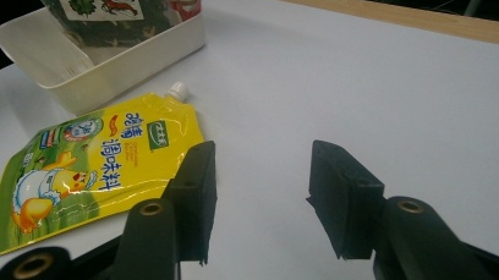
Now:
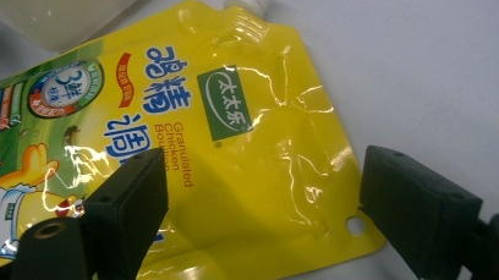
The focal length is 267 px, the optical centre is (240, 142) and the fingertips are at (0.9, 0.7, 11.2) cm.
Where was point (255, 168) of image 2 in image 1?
[166, 160]
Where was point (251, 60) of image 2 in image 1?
[173, 117]
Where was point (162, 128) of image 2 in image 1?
[127, 144]
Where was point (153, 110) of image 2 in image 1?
[125, 137]
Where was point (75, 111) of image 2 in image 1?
[87, 139]
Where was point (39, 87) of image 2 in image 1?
[70, 129]
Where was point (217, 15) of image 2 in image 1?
[160, 100]
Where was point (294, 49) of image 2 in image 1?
[191, 114]
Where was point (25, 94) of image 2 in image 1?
[61, 132]
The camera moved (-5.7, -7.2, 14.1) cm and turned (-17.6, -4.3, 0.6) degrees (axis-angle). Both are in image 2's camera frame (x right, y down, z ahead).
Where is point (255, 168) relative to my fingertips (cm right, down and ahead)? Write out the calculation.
Match in image 1: (166, 160)
Lens distortion: small
Without the rotation = (166, 160) rotated by (17.6, 4.3, -0.6) degrees = (185, 78)
Shift in y = 78 - 168 = -90 px
Pixels from centre = 78 - 142 = -64 px
Depth = (focal length * move down - pixels from centre * move ahead) / shift = (267 * (-7.2) - (-64) * 14.1) / (-90) = (-1922.4 - (-902.4)) / (-90) = -1020 / (-90) = 11.3 cm
Right of the camera = (x - centre x) * depth / focal length = (255 - 240) * 11.3 / 267 = 0.6 cm
Down from the camera = (y - centre y) * depth / focal length = (168 - 142) * 11.3 / 267 = 1.1 cm
Offset = (right, down, depth) - fingertips = (0.6, 1.1, 11.3) - (0.9, 0.7, 11.2) = (-0.3, 0.4, 0.1) cm
Between the fingers? yes
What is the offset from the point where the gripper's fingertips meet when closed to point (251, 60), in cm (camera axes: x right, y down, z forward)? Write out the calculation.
Match in image 1: (173, 117)
Lens distortion: small
Without the rotation = (173, 117) rotated by (17.6, 4.3, -0.6) degrees = (189, 31)
Shift in x = 189 - 251 = -62 px
Pixels from centre = 189 - 240 = -51 px
Depth = (focal length * move right - pixels from centre * move ahead) / shift = (267 * (-5.7) - (-51) * 14.1) / (-62) = (-1521.9 - (-719.1)) / (-62) = -802.8 / (-62) = 12.9 cm
Right of the camera = (x - centre x) * depth / focal length = (251 - 240) * 12.9 / 267 = 0.5 cm
Down from the camera = (y - centre y) * depth / focal length = (60 - 142) * 12.9 / 267 = -4.0 cm
Offset = (right, down, depth) - fingertips = (0.5, -4.0, 12.9) - (0.9, 0.7, 11.2) = (-0.4, -4.7, 1.7) cm
Between the fingers? no
